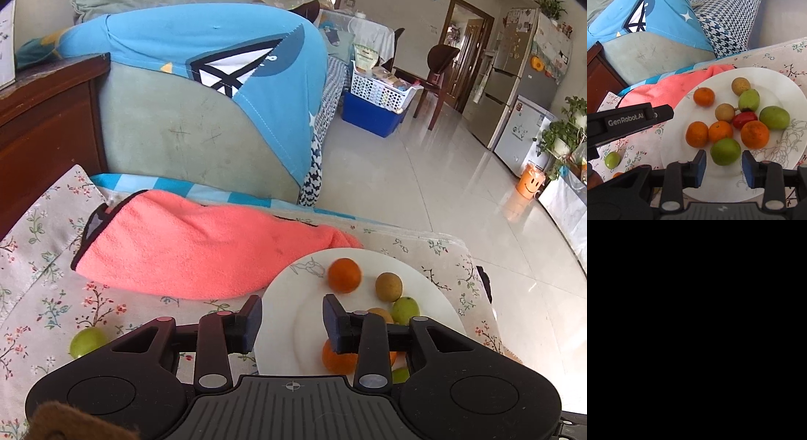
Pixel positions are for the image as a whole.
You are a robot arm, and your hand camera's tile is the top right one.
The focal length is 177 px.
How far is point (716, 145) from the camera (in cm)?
18.9
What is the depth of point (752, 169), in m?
0.097
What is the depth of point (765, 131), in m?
0.184
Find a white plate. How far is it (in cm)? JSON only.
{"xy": [795, 95], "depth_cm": 21.2}
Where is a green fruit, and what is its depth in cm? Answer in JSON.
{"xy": [612, 160], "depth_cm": 27.6}
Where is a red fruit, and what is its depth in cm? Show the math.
Pixel: (745, 119)
Opposite edges: (733, 125), (754, 112)
Apparent size = sqrt((754 - 733)^2 + (125 - 112)^2) = 25 px
True size: about 3.1 cm
Depth = focal length * true size / apparent size = 177 * 3.1 / 25 = 21.9 cm
